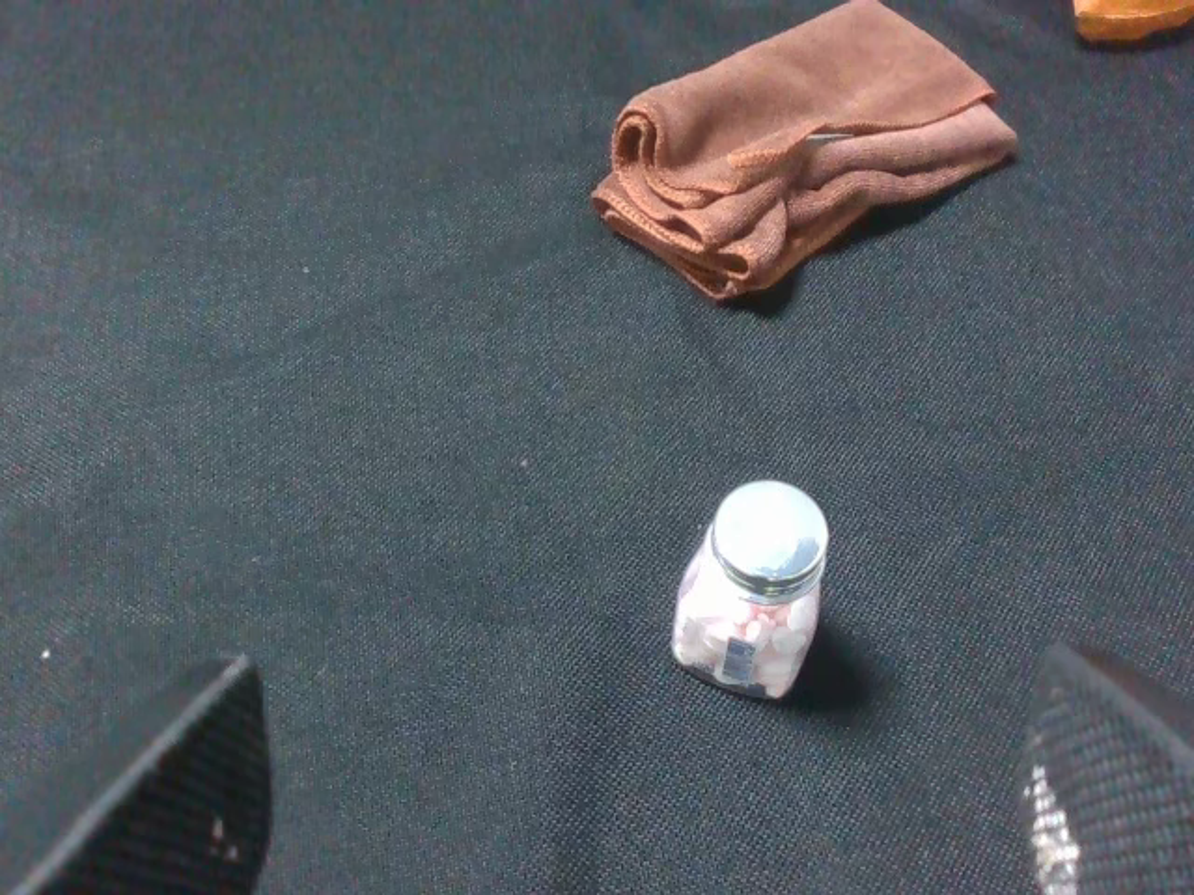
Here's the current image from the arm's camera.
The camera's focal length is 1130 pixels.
Q: Looking at the jar seen at (749,601), how wide is it (centimeters)? Number only.
A: 3.8
